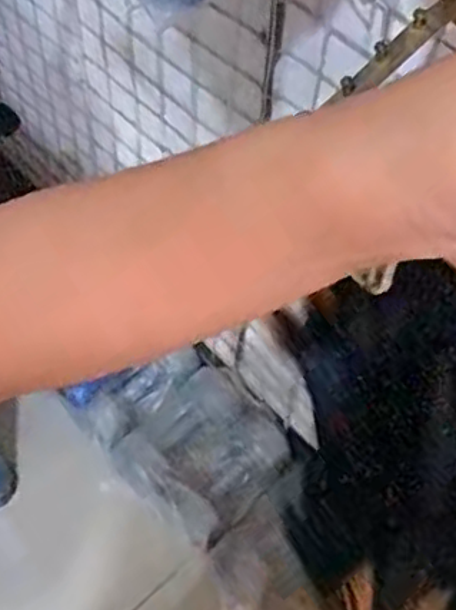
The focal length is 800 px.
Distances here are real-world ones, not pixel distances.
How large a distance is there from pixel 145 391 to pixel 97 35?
2.004ft

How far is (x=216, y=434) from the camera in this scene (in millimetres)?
1320

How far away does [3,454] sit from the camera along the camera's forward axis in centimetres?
130.4

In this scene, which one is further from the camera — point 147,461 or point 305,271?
point 147,461

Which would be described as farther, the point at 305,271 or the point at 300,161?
the point at 305,271

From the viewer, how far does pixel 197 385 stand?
1.345 m

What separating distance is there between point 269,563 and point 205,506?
0.441ft

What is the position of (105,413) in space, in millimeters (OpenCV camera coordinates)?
(-205, 177, 1360)

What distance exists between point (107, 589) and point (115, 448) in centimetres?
20.7

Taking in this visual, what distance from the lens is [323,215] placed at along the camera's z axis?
18.2 centimetres

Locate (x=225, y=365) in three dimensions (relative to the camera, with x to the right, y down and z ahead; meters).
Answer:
(-0.005, 0.097, 1.337)

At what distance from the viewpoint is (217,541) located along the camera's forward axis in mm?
1262

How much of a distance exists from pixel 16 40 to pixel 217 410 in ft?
2.187

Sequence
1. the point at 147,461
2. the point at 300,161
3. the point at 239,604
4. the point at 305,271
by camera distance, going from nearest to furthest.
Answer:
1. the point at 300,161
2. the point at 305,271
3. the point at 239,604
4. the point at 147,461

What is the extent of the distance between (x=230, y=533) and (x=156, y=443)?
18.7 centimetres

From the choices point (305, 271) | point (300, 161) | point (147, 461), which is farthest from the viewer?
point (147, 461)

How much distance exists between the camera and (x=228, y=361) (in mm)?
1327

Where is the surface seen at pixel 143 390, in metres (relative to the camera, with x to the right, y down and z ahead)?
(-0.142, 0.140, 1.363)

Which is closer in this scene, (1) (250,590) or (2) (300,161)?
(2) (300,161)

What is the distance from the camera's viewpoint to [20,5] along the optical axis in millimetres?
1115

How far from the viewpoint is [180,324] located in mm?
249

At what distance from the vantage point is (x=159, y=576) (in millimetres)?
1272

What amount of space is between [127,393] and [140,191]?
1.158 metres
